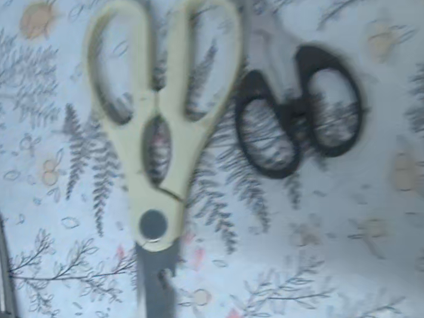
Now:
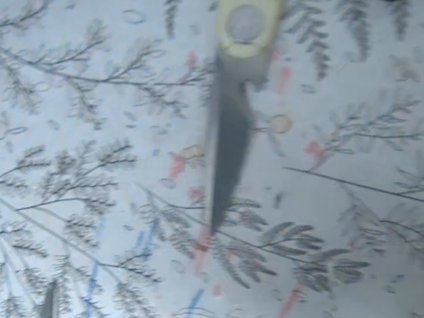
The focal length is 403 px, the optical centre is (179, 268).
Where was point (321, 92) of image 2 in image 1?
[232, 265]
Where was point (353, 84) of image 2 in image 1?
[260, 254]
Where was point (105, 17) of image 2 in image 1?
[48, 226]
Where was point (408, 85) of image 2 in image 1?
[310, 248]
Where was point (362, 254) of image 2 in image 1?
out of view
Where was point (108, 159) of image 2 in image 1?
out of view
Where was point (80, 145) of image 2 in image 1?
out of view
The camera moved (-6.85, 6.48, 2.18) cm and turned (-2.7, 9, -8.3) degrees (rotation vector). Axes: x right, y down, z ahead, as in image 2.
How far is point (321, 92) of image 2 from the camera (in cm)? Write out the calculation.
Same point in image 1: (232, 265)
Lens distortion: small, but non-square pixels can throw off triangulation
Depth by eye ≈ 18.3 cm
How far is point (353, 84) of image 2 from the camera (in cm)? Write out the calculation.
Same point in image 1: (260, 254)
Lens distortion: small, but non-square pixels can throw off triangulation
Depth by eye ≈ 18.1 cm
